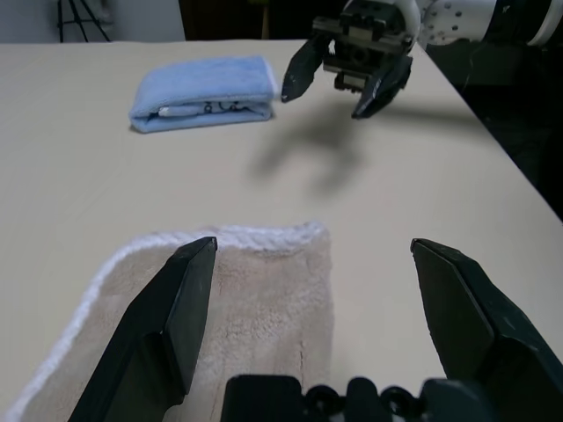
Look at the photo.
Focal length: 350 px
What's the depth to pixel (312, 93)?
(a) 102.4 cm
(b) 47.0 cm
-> b
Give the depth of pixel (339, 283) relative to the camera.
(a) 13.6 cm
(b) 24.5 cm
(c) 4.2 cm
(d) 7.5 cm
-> b
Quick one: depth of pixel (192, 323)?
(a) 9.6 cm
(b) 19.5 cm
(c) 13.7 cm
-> a
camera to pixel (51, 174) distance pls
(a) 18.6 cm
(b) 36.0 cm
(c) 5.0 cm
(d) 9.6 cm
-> b
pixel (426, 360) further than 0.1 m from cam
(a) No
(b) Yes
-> b
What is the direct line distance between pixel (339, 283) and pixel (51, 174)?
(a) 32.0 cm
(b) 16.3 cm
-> a
